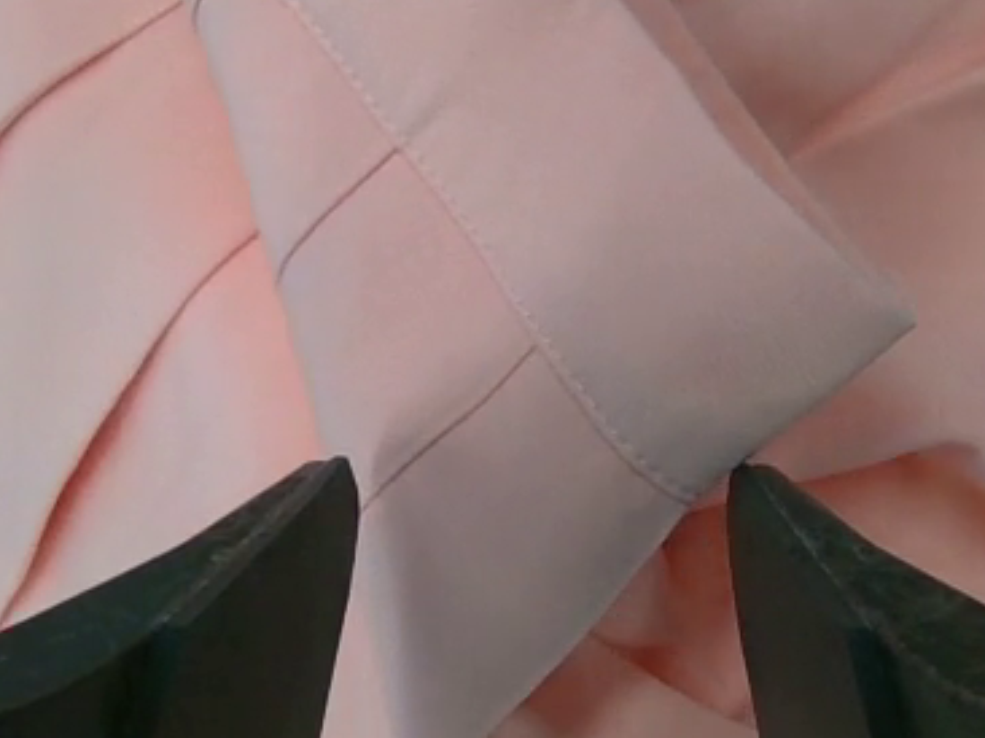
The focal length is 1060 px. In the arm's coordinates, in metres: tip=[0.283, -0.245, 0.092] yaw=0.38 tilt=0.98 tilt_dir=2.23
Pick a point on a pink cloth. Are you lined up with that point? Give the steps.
Pink cloth: at (601, 136)
Where the gripper would land if lowered straight down: (539, 482)
Error right in the image ≈ 0.009 m
Error up in the image ≈ 0.049 m
Image right, in the arm's axes = (cos(yaw), sin(yaw)) = (cos(0.38), sin(0.38)) = (0.929, 0.371)
Image up, in the arm's axes = (-sin(yaw), cos(yaw)) = (-0.371, 0.929)
Move = error right * image right + error up * image up = 0.009 * (0.929, 0.371) + 0.049 * (-0.371, 0.929) = (-0.010, 0.049) m
Target = tip + move = (0.283, -0.245) + (-0.010, 0.049) = (0.273, -0.196) m
Distance to move = sqrt((-0.010)^2 + 0.049^2) = 0.050 m
Lined up (within 0.02 m)? 0.050 >= 0.02, so no
